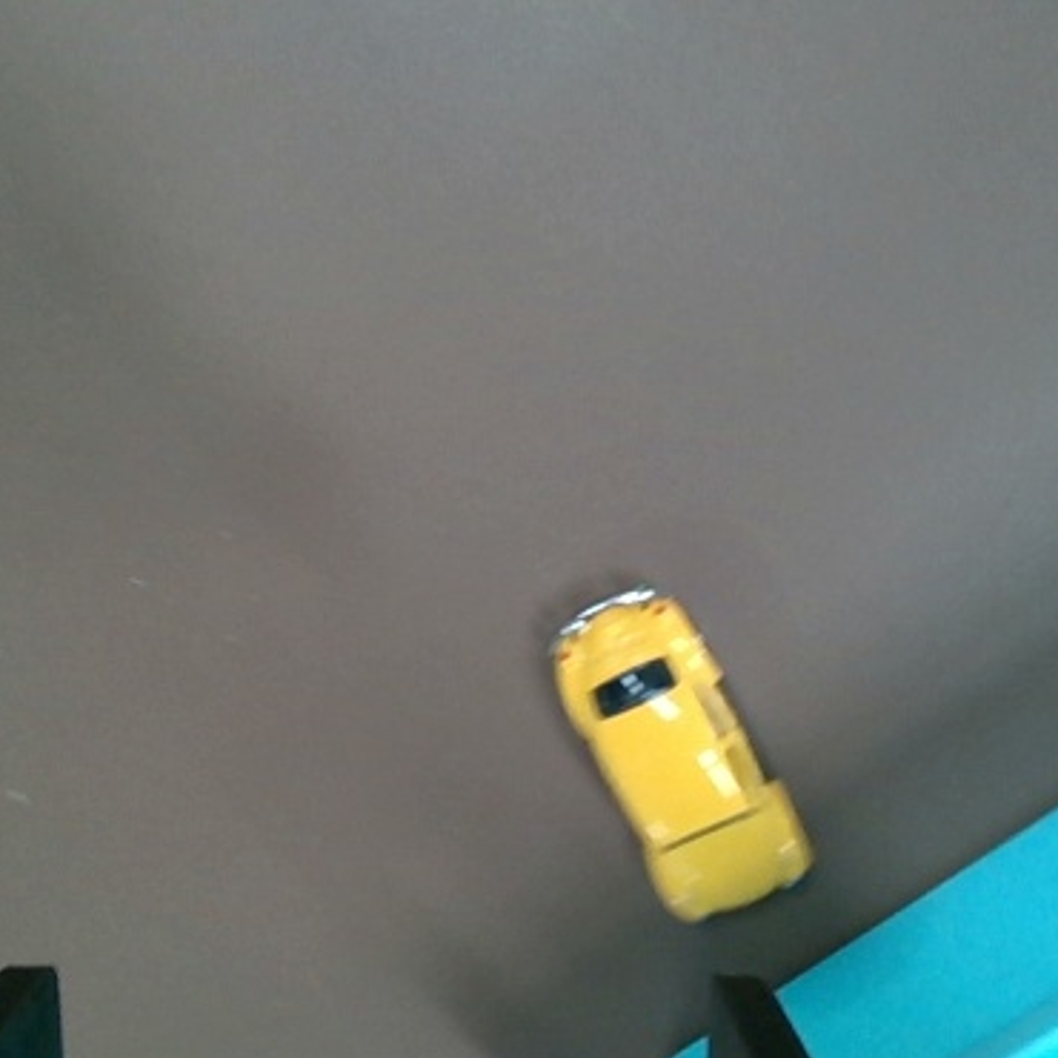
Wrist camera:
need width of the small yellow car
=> 44 millimeters
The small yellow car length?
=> 107 millimeters
